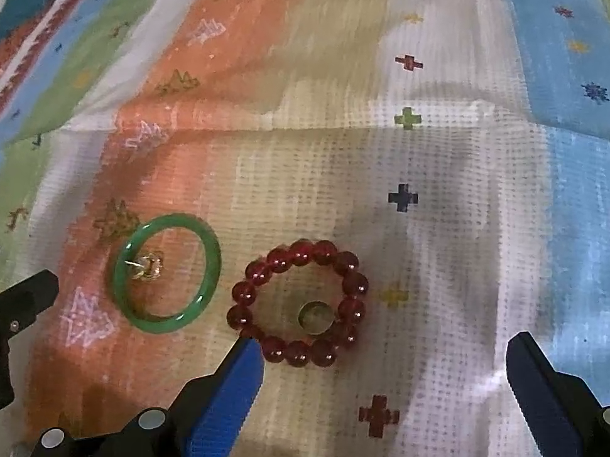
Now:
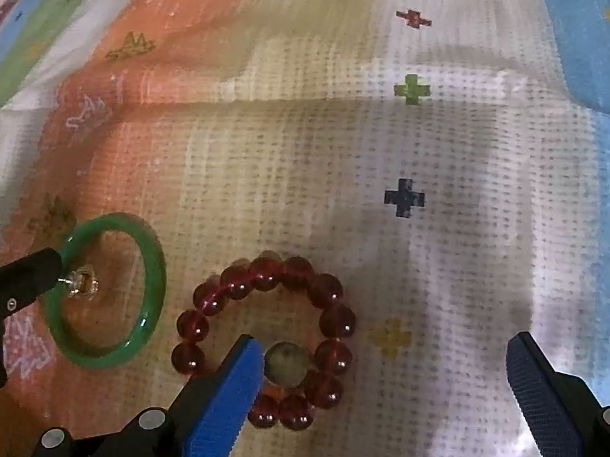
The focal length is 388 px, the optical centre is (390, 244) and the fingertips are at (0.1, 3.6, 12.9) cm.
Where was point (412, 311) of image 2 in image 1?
[409, 276]
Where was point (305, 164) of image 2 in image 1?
[330, 174]
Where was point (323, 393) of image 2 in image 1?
[344, 337]
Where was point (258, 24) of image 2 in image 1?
[287, 68]
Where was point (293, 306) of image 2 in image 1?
[321, 276]
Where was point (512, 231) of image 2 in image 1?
[484, 219]
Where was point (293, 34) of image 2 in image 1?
[316, 77]
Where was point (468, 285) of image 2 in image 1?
[450, 258]
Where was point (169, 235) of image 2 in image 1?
[224, 229]
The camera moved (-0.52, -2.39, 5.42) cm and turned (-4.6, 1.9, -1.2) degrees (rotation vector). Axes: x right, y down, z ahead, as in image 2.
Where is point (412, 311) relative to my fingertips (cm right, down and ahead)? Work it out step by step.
In image 1: (409, 276)
Lens distortion: small
With the camera's turn undone = (409, 276) rotated by (4.6, -1.9, 1.2) degrees = (396, 245)
Disparity in y = 245 - 311 = -66 px
Pixels from centre = 245 - 244 = 1 px
Depth = (focal length * move down - pixels from centre * move ahead) / disparity = (388 * (-2.39) - 1 * 5.42) / (-66) = (-927.32 - 5.42) / (-66) = -932.74 / (-66) = 14.1 cm
Right of the camera = (x - centre x) * depth / focal length = (412 - 390) * 14.1 / 388 = 0.8 cm
Down from the camera = (y - centre y) * depth / focal length = (311 - 244) * 14.1 / 388 = 2.4 cm
From the fingertips = (right, down, depth) - fingertips = (0.8, 2.4, 14.1) - (0.1, 3.6, 12.9) = (0.7, -1.2, 1.2) cm
Would the fingertips close on that exact spot? maybe
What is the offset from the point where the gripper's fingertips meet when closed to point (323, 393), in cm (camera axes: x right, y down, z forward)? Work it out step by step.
In image 1: (344, 337)
Lens distortion: too large to triangulate
Estimated depth ~ 12.9 cm
Right of the camera ~ -2.4 cm
Down from the camera ~ 5.3 cm
From the fingertips = (right, down, depth) - fingertips = (-2.4, 5.3, 12.9) - (0.1, 3.6, 12.9) = (-2.5, 1.7, 0.0) cm
Would the fingertips close on that exact spot? maybe
